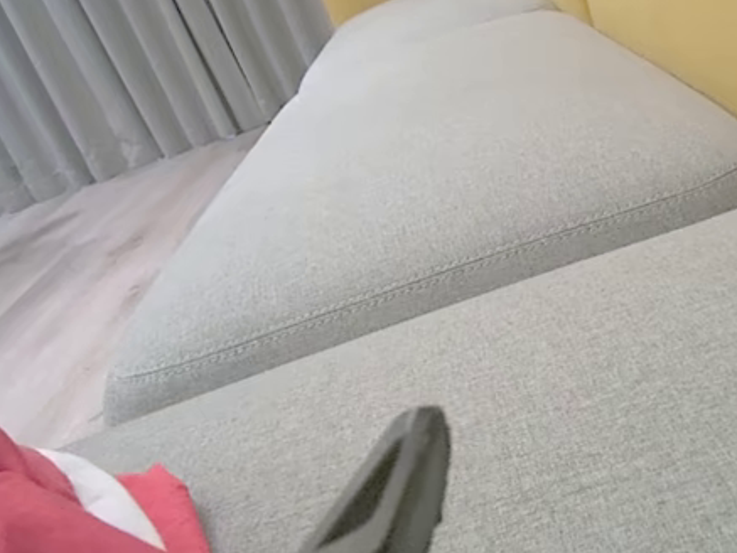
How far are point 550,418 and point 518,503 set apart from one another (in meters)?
0.047

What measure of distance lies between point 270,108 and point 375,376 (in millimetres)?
3350

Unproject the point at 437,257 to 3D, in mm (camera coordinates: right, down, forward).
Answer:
(49, -14, 608)

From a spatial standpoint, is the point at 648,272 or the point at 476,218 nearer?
the point at 648,272

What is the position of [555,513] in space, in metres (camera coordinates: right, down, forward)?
(0.056, 0.074, 0.250)

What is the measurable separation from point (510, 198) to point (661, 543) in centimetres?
42.8

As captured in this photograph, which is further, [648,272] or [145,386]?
[145,386]

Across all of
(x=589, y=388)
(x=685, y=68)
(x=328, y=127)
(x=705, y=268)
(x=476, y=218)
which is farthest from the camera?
(x=328, y=127)

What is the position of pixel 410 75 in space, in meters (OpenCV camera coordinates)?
(0.062, -0.274, 1.197)

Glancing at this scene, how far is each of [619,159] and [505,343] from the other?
0.975 feet

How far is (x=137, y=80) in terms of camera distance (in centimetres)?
365.4

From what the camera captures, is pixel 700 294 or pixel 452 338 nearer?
pixel 700 294

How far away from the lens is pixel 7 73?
3681 mm

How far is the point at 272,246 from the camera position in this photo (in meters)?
0.706

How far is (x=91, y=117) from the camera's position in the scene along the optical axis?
3721 millimetres

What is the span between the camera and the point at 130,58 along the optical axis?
142.96 inches

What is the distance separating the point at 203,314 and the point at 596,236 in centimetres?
29.3

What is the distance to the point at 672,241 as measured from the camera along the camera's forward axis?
421 mm

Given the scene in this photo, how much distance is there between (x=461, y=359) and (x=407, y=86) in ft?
2.532

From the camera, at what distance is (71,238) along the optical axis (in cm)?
296.3

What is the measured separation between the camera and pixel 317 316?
2.027 feet

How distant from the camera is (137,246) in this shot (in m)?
2.514

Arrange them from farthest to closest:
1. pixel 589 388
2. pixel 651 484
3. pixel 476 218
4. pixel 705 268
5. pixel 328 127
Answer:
pixel 328 127
pixel 476 218
pixel 705 268
pixel 589 388
pixel 651 484
